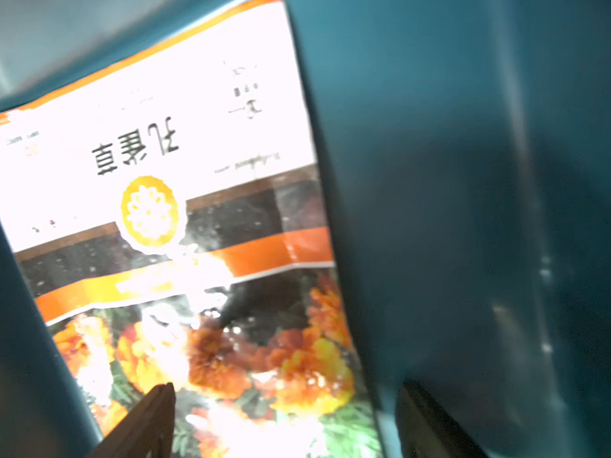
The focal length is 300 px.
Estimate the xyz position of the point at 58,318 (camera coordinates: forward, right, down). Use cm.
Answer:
(10.7, -9.4, 3.2)

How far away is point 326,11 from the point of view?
77 millimetres

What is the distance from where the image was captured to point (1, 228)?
0.106 meters

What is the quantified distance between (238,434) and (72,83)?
0.119 meters

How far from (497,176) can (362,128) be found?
0.115 feet

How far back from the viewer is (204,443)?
0.338 feet

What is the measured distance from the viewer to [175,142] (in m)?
0.086

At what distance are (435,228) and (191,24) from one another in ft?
0.280

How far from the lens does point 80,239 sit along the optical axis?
3.86 inches

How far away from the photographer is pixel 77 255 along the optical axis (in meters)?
0.100

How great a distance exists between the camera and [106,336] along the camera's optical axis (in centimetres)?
10.4

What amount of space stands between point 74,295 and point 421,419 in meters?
0.118

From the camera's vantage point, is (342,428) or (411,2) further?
(342,428)

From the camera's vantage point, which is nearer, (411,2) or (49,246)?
(411,2)

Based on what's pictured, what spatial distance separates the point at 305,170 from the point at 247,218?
0.069ft

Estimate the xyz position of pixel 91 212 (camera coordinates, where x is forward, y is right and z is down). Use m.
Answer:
(0.095, -0.071, -0.005)

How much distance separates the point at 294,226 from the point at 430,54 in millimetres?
52

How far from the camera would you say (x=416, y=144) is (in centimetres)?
8.1

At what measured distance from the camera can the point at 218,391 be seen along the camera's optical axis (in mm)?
98

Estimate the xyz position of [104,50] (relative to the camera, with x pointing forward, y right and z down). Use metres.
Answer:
(0.087, -0.061, -0.051)
